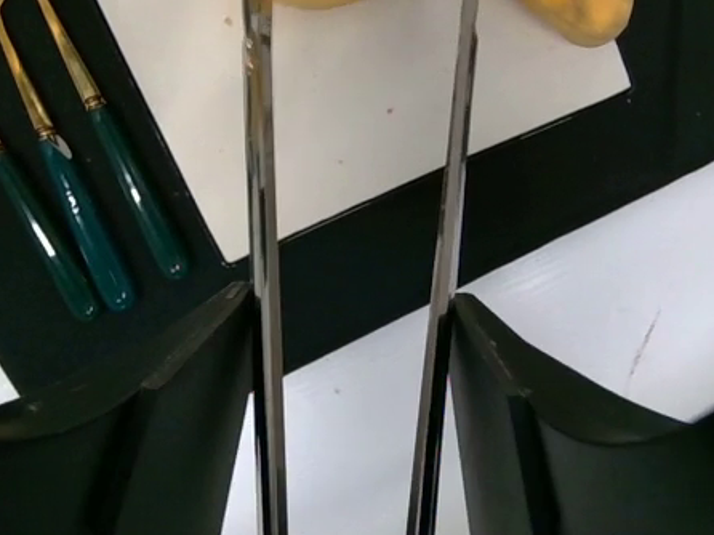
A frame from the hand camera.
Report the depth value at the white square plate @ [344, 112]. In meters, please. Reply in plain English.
Its depth is about 0.282 metres.
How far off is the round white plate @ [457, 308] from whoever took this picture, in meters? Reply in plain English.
I'd need a view that shows the round white plate, and this one doesn't.
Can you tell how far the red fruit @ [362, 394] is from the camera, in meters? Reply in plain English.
I can't spot any red fruit.
